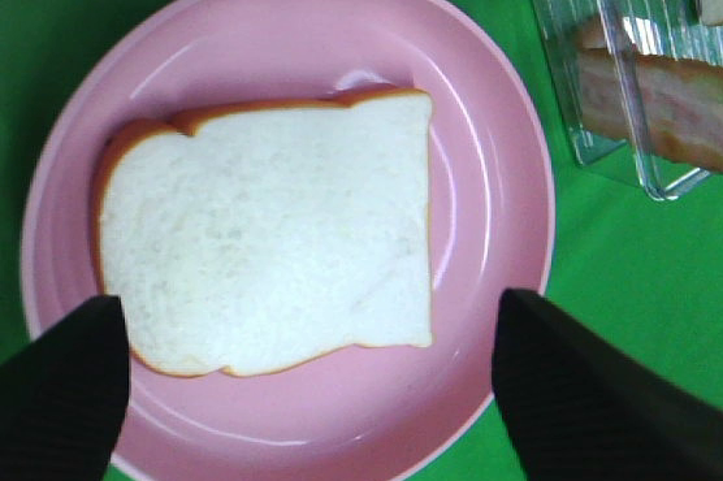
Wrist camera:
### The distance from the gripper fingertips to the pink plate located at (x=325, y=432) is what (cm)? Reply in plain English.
About 16.8 cm.

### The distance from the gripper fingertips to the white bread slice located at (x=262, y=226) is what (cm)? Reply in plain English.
About 11.2 cm.

